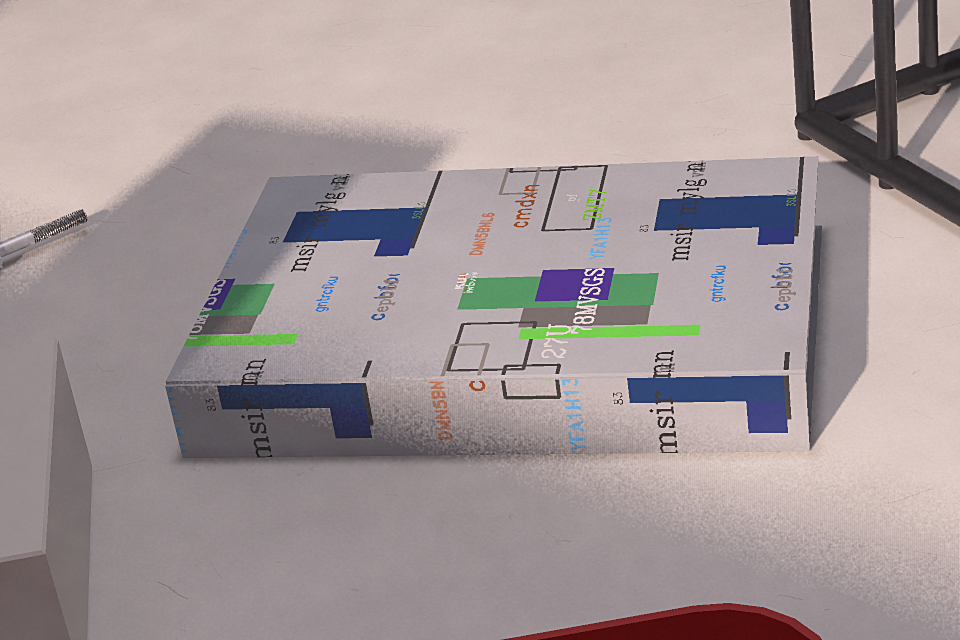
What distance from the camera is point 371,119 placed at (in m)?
0.777

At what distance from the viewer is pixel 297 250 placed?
0.647 m

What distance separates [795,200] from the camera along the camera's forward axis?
63.4 cm

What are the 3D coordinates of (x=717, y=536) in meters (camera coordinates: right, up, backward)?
(0.060, -0.055, -0.543)

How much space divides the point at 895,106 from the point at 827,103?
5.0 centimetres

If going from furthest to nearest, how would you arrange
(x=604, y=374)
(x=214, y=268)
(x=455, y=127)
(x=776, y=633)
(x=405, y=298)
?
(x=455, y=127) → (x=214, y=268) → (x=405, y=298) → (x=604, y=374) → (x=776, y=633)

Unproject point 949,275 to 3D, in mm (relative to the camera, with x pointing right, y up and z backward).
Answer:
(139, 13, -636)

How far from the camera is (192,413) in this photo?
59.5cm

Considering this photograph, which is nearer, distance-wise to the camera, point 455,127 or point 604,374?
point 604,374

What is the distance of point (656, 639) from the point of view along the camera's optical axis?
0.483 metres

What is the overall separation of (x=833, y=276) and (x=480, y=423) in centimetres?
12.9

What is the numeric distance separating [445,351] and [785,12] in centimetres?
28.5

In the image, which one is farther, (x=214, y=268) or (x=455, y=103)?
(x=455, y=103)

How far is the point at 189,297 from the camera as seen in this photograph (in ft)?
2.239

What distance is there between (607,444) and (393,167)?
19.6 centimetres

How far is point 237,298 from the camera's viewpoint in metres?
0.627

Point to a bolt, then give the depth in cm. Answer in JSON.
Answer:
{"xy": [41, 233], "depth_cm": 71.9}

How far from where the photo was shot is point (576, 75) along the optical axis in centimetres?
78.7
